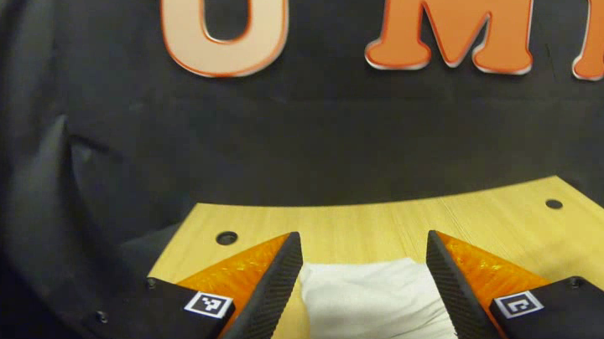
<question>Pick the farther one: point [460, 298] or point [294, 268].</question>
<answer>point [294, 268]</answer>
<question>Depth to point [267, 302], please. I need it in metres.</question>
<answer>0.102 metres</answer>
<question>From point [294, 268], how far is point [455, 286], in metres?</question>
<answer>0.089 metres</answer>
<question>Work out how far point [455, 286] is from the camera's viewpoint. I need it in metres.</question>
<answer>0.090 metres</answer>
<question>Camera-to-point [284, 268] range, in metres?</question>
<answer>0.133 metres</answer>
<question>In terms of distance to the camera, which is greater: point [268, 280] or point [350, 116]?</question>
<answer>point [350, 116]</answer>
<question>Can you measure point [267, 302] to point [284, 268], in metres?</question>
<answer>0.032 metres</answer>
